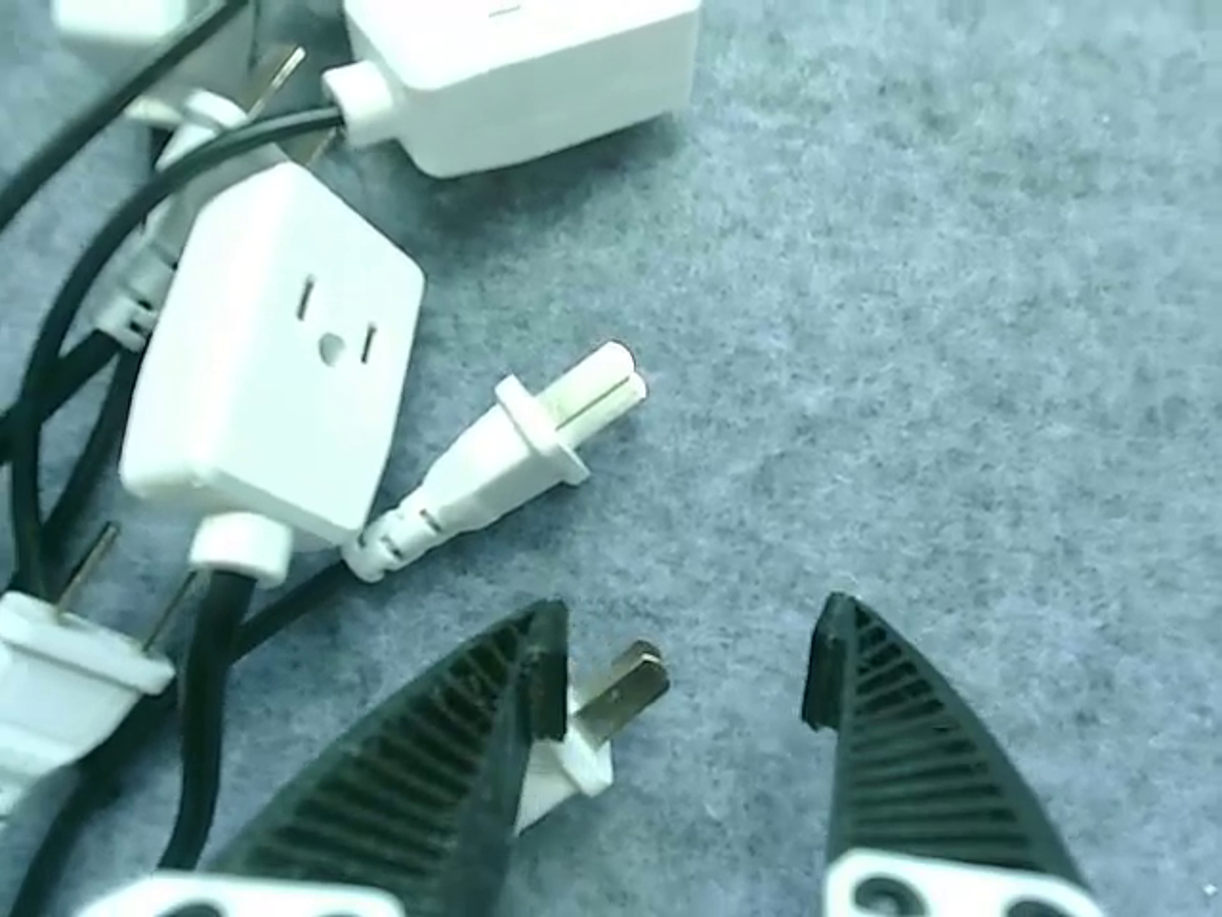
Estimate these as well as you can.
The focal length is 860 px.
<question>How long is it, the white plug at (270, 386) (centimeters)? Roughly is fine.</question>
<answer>5 cm</answer>
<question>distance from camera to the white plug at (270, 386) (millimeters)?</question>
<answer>109 mm</answer>
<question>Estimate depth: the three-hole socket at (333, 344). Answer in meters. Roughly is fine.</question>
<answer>0.12 m</answer>
